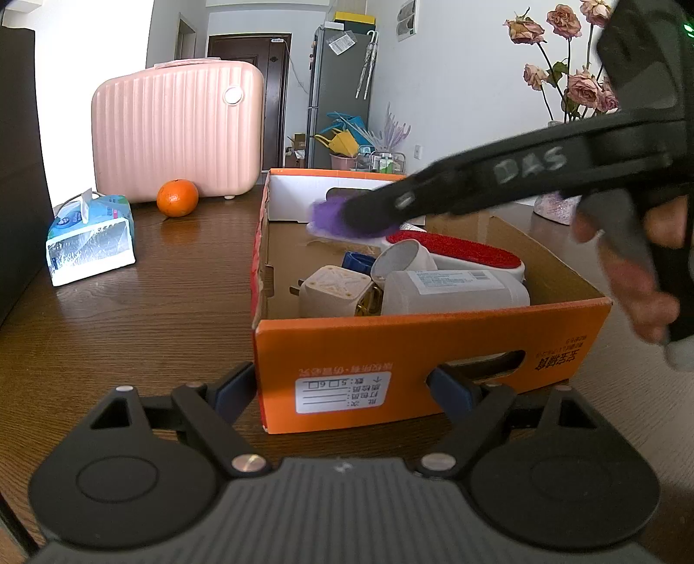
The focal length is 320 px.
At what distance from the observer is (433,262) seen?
8.23 inches

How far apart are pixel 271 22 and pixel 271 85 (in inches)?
40.10

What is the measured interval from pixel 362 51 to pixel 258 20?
2.25 m

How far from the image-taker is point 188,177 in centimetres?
45.5

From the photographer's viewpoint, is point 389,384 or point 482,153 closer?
point 482,153

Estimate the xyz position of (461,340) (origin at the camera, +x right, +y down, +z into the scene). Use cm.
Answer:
(5.1, 2.2, 13.5)

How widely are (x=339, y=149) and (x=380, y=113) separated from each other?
1.632 ft

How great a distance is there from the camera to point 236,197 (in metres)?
0.52

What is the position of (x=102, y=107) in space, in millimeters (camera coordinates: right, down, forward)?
(-388, -292, 344)

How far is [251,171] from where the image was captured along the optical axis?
1.590 ft

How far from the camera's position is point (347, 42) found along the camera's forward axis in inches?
92.94

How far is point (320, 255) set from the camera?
33.8 centimetres

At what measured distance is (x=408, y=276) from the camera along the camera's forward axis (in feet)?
0.57

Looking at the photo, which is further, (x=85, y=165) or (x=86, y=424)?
(x=85, y=165)

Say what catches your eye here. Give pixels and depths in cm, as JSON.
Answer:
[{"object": "cardboard box", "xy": [433, 342], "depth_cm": 13.1}]

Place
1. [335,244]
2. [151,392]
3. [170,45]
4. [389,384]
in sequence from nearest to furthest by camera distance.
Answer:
1. [389,384]
2. [151,392]
3. [335,244]
4. [170,45]

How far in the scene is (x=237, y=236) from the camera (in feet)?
1.22

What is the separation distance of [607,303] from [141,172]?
59.9cm
